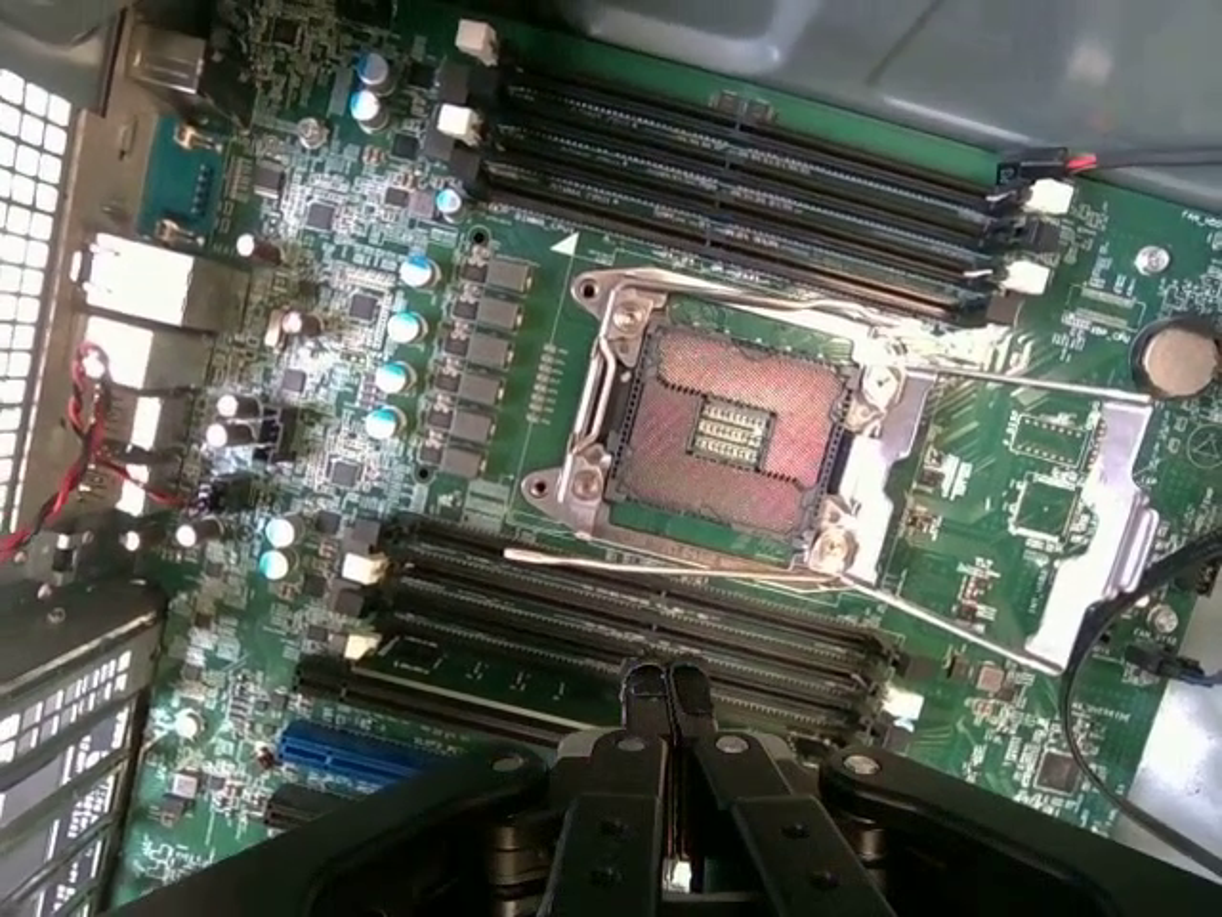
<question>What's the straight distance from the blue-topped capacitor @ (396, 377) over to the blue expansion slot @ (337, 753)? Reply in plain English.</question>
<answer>From the blue-topped capacitor @ (396, 377) to the blue expansion slot @ (337, 753) it is 106 mm.</answer>
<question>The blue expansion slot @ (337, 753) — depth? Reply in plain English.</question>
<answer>From the lens, the blue expansion slot @ (337, 753) is about 209 mm away.</answer>
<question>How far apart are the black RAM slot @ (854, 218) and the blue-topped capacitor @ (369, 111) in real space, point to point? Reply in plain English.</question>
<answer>The black RAM slot @ (854, 218) and the blue-topped capacitor @ (369, 111) are 130 mm apart.</answer>
